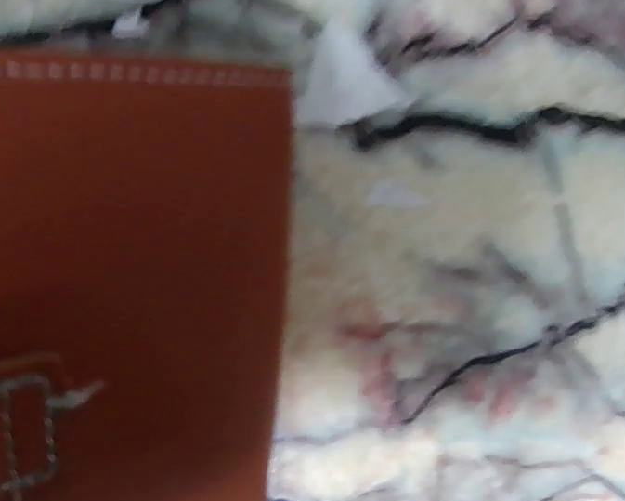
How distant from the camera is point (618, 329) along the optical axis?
14.7 cm

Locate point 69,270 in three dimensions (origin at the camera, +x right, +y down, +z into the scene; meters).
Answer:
(-0.033, 0.003, 0.080)

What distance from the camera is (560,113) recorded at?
0.430ft

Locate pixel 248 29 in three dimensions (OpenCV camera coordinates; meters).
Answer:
(-0.011, -0.043, 0.117)

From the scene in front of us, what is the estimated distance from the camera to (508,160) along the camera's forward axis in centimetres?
13.1

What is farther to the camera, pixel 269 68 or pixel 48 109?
pixel 269 68

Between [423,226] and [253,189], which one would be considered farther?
[423,226]

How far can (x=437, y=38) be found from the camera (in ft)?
0.403

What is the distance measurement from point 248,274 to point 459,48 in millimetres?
65

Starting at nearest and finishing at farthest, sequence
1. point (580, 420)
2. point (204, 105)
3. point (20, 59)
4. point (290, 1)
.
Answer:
point (20, 59), point (204, 105), point (290, 1), point (580, 420)

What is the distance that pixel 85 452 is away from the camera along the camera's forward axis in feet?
0.285

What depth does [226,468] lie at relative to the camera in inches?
4.36

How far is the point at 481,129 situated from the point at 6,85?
0.316ft

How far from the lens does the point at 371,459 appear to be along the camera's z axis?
144 millimetres

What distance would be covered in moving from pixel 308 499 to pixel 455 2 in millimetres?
117

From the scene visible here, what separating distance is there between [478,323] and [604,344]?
0.135 ft

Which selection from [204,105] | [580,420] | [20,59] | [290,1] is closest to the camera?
[20,59]

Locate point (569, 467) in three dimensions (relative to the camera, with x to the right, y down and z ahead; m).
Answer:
(0.077, 0.061, 0.156)

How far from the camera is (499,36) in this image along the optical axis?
4.92 inches

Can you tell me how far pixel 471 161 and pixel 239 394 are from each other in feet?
0.222

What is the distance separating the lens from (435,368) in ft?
0.460

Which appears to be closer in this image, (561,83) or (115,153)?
(115,153)

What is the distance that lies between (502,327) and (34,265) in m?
0.106
